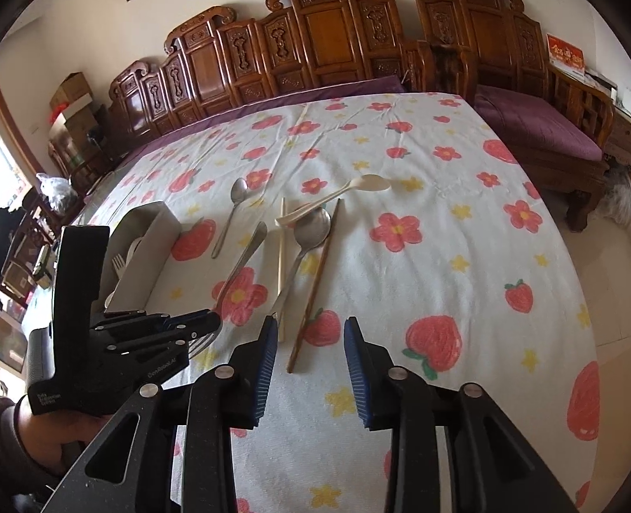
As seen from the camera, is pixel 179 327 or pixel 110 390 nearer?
pixel 110 390

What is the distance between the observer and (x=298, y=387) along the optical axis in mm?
185

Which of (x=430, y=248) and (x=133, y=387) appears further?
(x=430, y=248)

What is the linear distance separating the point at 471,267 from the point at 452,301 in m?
0.04

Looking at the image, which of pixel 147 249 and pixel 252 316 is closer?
pixel 252 316

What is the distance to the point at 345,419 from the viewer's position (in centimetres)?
16.1

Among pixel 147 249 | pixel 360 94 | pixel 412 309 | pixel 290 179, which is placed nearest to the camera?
pixel 412 309

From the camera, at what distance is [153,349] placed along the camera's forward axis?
13.3 centimetres

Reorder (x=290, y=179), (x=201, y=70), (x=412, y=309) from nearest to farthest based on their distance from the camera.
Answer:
(x=412, y=309) → (x=290, y=179) → (x=201, y=70)

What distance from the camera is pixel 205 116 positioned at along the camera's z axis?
49.07 inches

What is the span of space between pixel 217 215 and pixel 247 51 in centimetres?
119.3

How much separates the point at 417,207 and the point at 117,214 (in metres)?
0.67

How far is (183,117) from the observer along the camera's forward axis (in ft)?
4.15

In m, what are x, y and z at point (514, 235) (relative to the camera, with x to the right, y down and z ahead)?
(0.220, -0.025, 0.216)

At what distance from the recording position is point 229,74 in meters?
1.06

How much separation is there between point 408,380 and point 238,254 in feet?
0.83

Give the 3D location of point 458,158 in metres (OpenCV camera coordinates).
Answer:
(0.211, -0.146, 0.314)

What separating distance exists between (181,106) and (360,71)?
106.9 centimetres

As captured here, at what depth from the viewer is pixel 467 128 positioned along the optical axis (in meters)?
0.36

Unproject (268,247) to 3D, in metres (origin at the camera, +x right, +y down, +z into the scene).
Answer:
(-0.054, -0.011, 0.287)

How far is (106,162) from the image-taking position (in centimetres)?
133.5

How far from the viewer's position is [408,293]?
21.3cm

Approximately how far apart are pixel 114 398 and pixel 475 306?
0.876 ft
